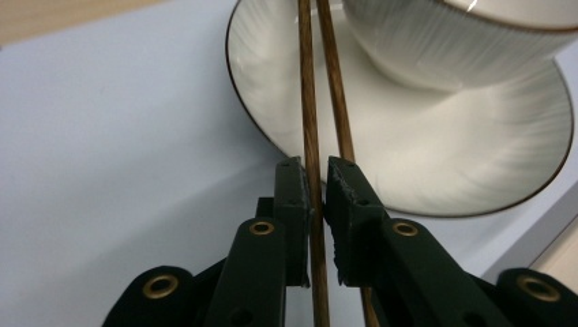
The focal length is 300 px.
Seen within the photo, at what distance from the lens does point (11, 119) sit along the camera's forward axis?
0.147 m

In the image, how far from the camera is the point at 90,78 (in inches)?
6.41

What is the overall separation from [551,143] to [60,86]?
0.254 m

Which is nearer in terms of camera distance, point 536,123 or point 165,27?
point 536,123

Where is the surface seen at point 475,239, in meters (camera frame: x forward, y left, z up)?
(0.149, -0.094, -0.038)

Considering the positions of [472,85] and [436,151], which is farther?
[436,151]

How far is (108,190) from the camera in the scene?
138mm

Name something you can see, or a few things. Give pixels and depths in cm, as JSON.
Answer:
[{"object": "white plate", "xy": [436, 150], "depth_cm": 15.9}]

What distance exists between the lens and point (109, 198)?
0.136 m

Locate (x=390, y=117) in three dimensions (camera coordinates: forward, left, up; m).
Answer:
(0.166, -0.057, 0.026)

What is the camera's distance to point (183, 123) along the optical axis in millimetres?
157

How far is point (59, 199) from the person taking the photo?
13.4cm

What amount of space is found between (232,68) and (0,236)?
4.80 inches

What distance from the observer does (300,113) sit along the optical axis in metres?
0.160

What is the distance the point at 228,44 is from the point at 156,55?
0.199 ft

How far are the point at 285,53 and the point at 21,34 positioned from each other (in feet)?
0.503

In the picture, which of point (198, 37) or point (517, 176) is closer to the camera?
point (517, 176)

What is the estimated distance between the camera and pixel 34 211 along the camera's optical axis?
130mm
